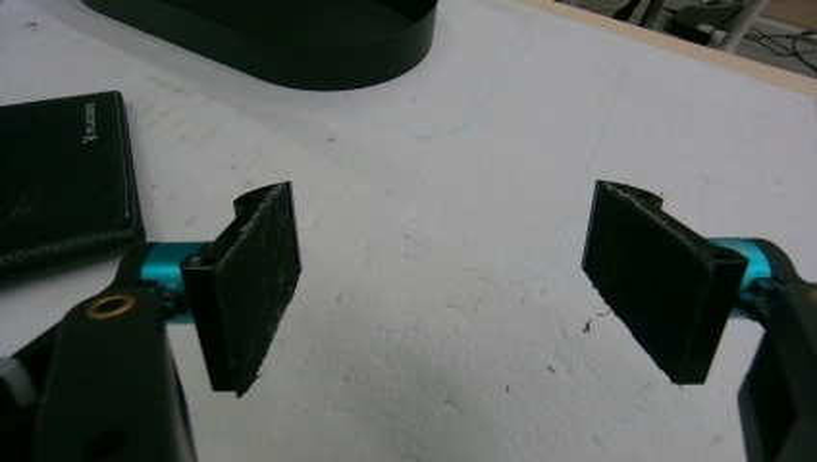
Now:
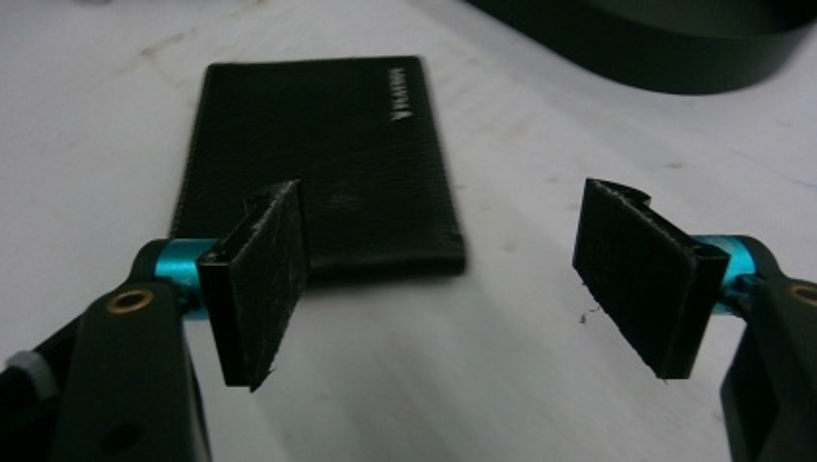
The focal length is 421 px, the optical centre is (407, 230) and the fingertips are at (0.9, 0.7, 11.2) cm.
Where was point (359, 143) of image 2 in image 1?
[47, 166]
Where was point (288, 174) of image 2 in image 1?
out of view
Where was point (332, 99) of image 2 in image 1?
[24, 134]
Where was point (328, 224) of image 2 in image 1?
[7, 232]
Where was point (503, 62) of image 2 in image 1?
[203, 87]
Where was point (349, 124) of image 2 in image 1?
[39, 152]
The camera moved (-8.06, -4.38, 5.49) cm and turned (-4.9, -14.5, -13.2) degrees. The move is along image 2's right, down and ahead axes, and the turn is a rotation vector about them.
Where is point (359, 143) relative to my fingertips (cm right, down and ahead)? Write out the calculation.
In image 1: (47, 166)
Lens distortion: small
Corrected for the turn = (47, 166) rotated by (4.9, 14.5, 13.2) degrees = (219, 82)
Disparity in x = 219 − 359 = -140 px
Pixels from centre = 219 − 407 = -188 px
Depth = (focal length × move right − pixels from centre × move ahead) / disparity = (421 × (-8.06) − (-188) × 5.49) / (-140) = (-3393.26 − (-1032.12)) / (-140) = -2361.14 / (-140) = 16.9 cm
Right of the camera = (x − centre x) × depth / focal length = (359 − 407) × 16.9 / 421 = -1.9 cm
Down from the camera = (y − centre y) × depth / focal length = (143 − 230) × 16.9 / 421 = -3.5 cm
From the fingertips = (right, down, depth) − fingertips = (-1.9, -3.5, 16.9) − (0.9, 0.7, 11.2) = (-2.8, -4.2, 5.7) cm
Would the fingertips close on that exact spot? no
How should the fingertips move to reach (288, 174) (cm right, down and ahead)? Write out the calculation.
In image 1: out of view, so can't triangulate
Depth ≈ 15.4 cm
Right of the camera = (x − centre x) × depth / focal length = (288 − 407) × 15.4 / 421 = -4.4 cm
Down from the camera = (y − centre y) × depth / focal length = (174 − 230) × 15.4 / 421 = -2.0 cm
From the fingertips = (right, down, depth) − fingertips = (-4.4, -2.0, 15.4) − (0.9, 0.7, 11.2) = (-5.3, -2.7, 4.2) cm
Would the fingertips close on that exact spot? no
